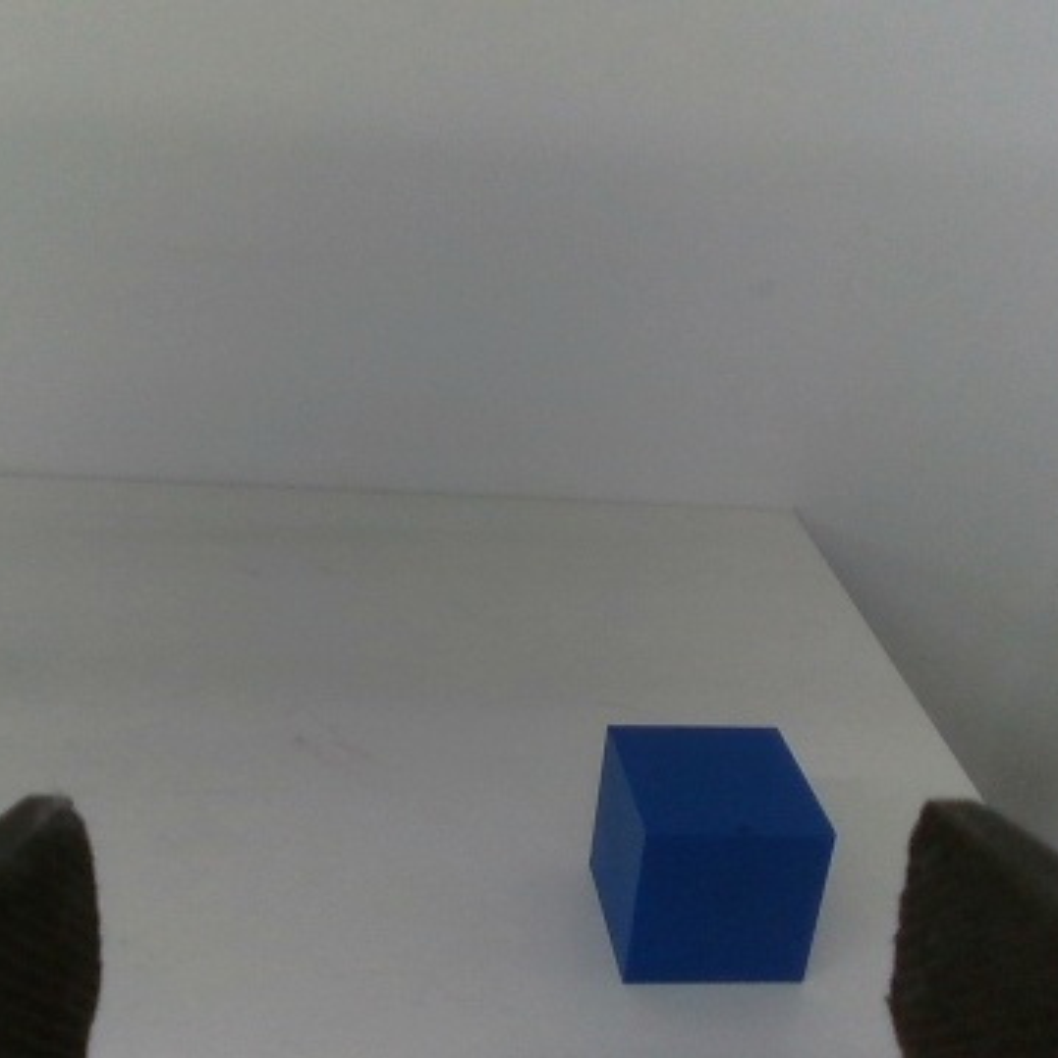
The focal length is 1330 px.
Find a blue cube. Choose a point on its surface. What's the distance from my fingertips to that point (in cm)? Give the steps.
Where the fingertips would meet: pixel (499, 896), depth ≈ 11.9 cm
Blue cube: pixel (708, 850), depth ≈ 33.4 cm
Forward = object depth − fingertip depth = 33.4 − 11.9 = 21.5 cm
Right of the fingertips ≈ 6.6 cm
Down from the fingertips ≈ 4.6 cm
Straight-line distance = √(forward² + right² + down²) = √(21.5² + 6.6² + 4.6²) = 23.0 cm
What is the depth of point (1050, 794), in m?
0.662
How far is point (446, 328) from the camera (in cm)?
62.4
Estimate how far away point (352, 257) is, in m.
0.610
